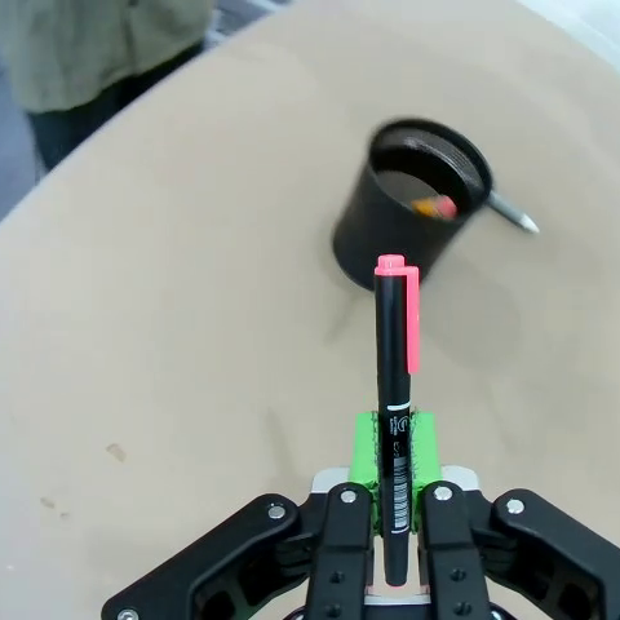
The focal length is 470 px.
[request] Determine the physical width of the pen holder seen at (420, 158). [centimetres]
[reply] approximately 7 centimetres
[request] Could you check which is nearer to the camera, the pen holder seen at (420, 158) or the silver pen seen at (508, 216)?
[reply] the pen holder
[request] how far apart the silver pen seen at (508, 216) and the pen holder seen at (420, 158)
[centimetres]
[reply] approximately 13 centimetres
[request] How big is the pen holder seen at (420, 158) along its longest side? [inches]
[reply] approximately 5 inches
